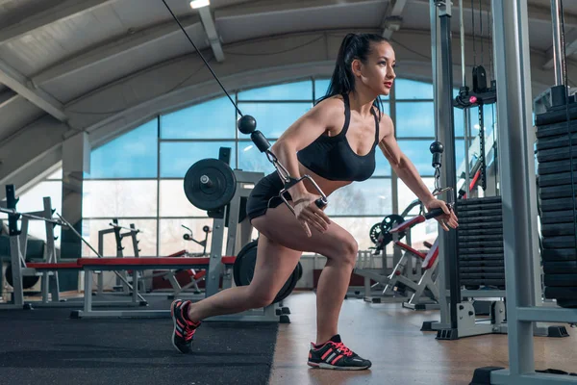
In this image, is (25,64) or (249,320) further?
(25,64)

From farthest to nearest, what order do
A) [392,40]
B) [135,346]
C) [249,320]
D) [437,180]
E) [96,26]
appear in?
1. [392,40]
2. [96,26]
3. [249,320]
4. [135,346]
5. [437,180]

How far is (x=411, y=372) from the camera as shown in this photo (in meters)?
1.84

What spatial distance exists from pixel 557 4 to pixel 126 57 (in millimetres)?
9377

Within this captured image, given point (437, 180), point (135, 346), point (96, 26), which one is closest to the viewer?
point (437, 180)

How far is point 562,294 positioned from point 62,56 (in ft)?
30.7

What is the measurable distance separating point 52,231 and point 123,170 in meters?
4.82

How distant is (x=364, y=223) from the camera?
36.5ft

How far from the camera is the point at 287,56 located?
11055 millimetres

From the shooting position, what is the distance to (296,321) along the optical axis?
3.92 meters

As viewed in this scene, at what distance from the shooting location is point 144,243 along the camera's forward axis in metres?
11.2

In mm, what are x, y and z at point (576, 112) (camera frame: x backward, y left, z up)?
(-1364, -606, 169)

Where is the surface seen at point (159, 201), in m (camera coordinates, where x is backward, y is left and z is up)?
(-11.18, 2.23, -0.16)

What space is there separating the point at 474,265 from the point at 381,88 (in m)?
1.51

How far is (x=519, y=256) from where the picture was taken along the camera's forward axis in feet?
4.81

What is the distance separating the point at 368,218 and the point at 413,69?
267 cm

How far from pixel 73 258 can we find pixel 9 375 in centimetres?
750

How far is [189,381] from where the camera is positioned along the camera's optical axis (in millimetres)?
1697

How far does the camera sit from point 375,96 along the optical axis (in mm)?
1953

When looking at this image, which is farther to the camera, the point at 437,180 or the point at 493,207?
the point at 493,207

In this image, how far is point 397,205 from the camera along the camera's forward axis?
36.4ft

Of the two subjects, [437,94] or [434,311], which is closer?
[437,94]

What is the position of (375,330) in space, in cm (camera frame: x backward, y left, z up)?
(-328, -44, -70)
